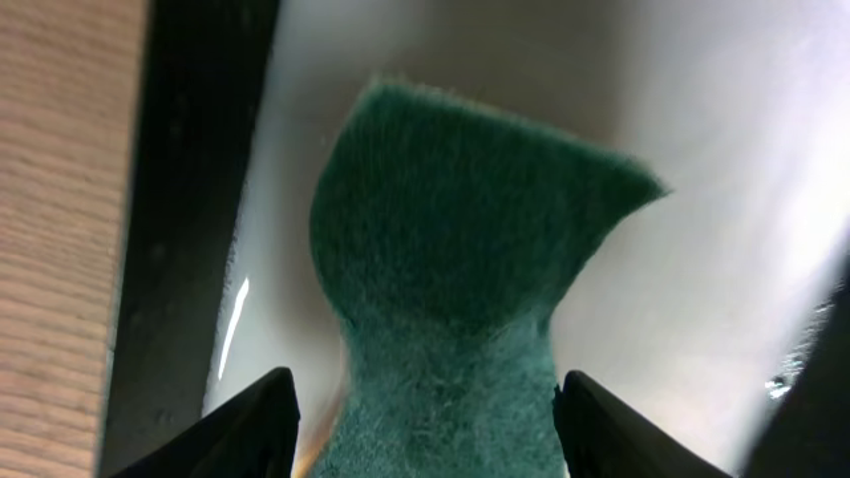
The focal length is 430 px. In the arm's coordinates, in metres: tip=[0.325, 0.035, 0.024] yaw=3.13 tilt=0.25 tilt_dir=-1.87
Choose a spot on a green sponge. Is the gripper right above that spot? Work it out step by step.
Green sponge: at (470, 203)
Where the gripper would land: (422, 383)
Offset right in the picture ≈ 0.010 m
Offset up in the picture ≈ 0.041 m
Picture right, in the arm's axes = (cos(yaw), sin(yaw)) = (cos(3.13), sin(3.13)) = (-1.000, 0.012)
Picture up, in the arm's axes = (-sin(yaw), cos(yaw)) = (-0.012, -1.000)
Move = offset right × picture right + offset up × picture up = 0.010 × (-1.000, 0.012) + 0.041 × (-0.012, -1.000) = (-0.010, -0.041) m
New position = tip + move = (0.325, 0.035) + (-0.010, -0.041) = (0.315, -0.006) m
Length of the move = √((-0.010)² + (-0.041)²) = 0.042 m
Lined up (within 0.02 m)? 0.042 ≥ 0.02, so no
